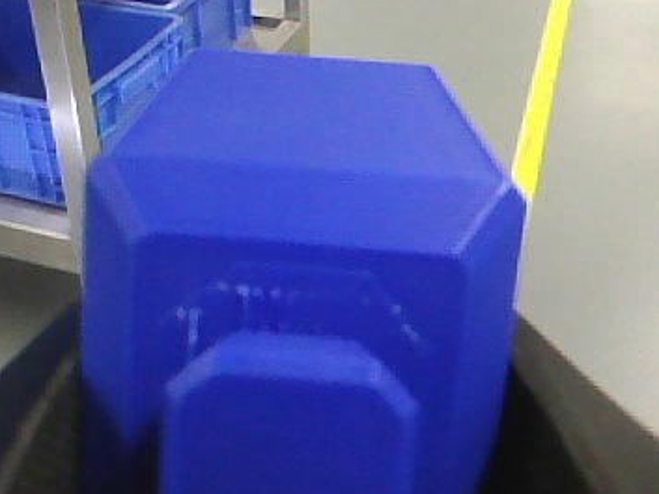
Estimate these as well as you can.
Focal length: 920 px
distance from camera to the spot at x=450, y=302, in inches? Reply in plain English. Looks like 3.6 inches.
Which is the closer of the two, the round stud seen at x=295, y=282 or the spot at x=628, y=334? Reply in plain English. the round stud seen at x=295, y=282
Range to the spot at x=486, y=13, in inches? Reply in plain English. 106.4 inches from the camera.
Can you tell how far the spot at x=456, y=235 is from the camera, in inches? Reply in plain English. I'd estimate 3.6 inches.
